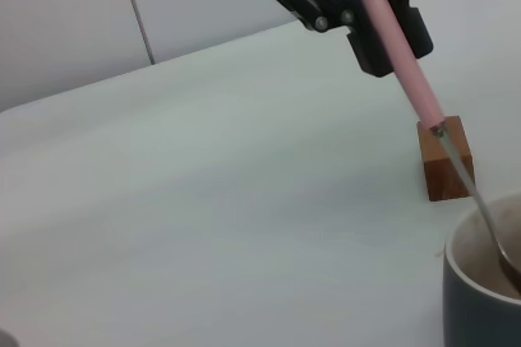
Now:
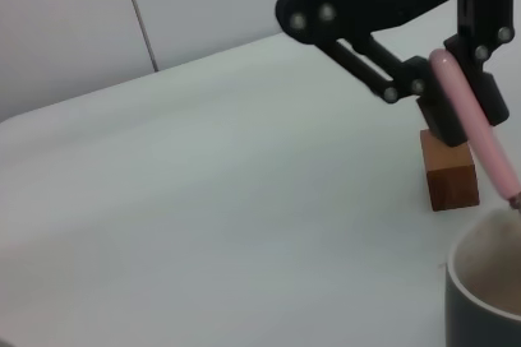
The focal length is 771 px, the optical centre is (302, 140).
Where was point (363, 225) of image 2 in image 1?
[360, 215]
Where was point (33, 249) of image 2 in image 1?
[30, 240]
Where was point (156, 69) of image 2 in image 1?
[153, 62]
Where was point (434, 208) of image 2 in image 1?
[431, 199]
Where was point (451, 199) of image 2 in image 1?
[448, 189]
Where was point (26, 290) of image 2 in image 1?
[23, 280]
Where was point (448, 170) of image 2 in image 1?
[445, 160]
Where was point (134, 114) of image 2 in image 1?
[131, 106]
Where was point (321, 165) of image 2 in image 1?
[318, 156]
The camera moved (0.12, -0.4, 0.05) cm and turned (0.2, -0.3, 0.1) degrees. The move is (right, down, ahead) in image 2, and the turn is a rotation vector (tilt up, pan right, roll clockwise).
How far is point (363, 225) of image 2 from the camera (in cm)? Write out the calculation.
In image 1: (360, 215)
Lens distortion: small
Corrected for the turn = (360, 215) rotated by (-0.2, 0.3, -0.1) degrees = (364, 218)
Disparity in y = 218 - 225 = -7 px, too small to triangulate
Estimated depth ≈ 49.3 cm
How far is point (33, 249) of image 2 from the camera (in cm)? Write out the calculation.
In image 1: (30, 240)
Lens distortion: small
Corrected for the turn = (30, 240) rotated by (-0.2, 0.3, -0.1) degrees = (35, 243)
Disparity in y = 243 - 249 = -6 px, too small to triangulate
Estimated depth ≈ 55.3 cm
